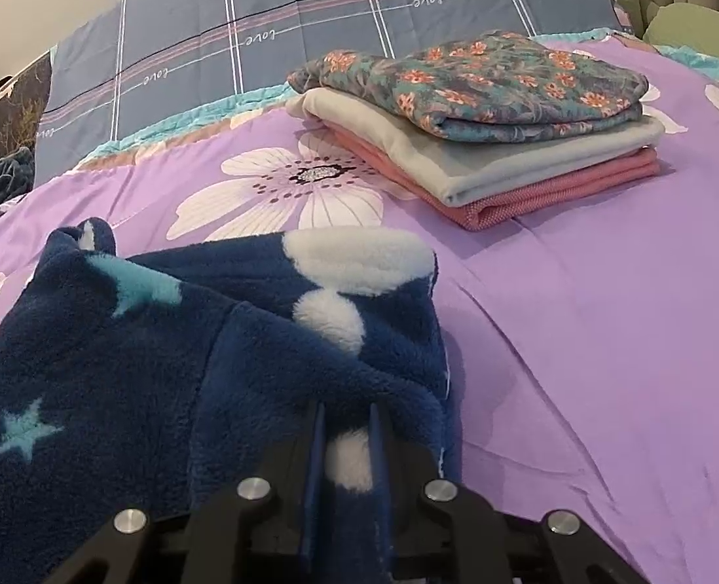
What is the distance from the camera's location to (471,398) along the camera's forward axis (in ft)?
0.440

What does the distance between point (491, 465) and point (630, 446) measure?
0.048m

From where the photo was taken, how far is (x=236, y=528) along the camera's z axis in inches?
2.49

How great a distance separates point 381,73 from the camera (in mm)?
221

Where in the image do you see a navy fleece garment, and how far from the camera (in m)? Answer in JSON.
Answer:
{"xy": [137, 395], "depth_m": 0.113}

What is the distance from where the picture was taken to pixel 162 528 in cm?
6.5

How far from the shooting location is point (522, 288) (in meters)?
0.168

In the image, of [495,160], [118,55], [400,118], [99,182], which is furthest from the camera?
[118,55]

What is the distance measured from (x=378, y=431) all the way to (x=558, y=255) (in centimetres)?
13.4

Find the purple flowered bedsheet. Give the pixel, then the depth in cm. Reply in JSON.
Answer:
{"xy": [609, 323], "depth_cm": 14.1}

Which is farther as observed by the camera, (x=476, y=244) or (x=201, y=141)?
(x=201, y=141)

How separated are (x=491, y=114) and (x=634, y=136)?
0.433 feet

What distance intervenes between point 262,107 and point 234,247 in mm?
618

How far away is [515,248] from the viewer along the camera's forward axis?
0.190 meters

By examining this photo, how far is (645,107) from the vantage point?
342 mm

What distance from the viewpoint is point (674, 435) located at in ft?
0.313

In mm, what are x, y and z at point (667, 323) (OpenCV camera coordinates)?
(128, 11, 131)

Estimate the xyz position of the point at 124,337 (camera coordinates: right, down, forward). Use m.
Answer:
(-0.086, 0.016, 0.129)
